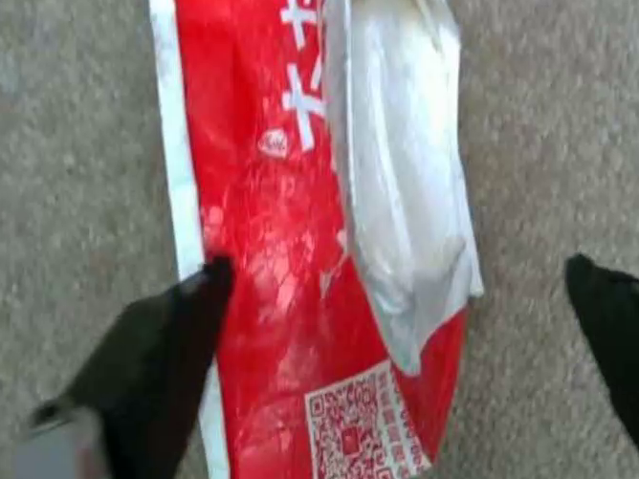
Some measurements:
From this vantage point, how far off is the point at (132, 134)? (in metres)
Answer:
About 0.162 m.
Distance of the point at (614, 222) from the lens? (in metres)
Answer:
About 0.160 m.
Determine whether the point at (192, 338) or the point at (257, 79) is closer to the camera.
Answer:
The point at (192, 338).
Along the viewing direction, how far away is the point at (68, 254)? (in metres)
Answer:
About 0.158 m.
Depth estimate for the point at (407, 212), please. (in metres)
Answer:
About 0.130 m.
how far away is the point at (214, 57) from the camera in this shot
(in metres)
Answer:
About 0.148 m.
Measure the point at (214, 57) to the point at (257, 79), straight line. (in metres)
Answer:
About 0.013 m.
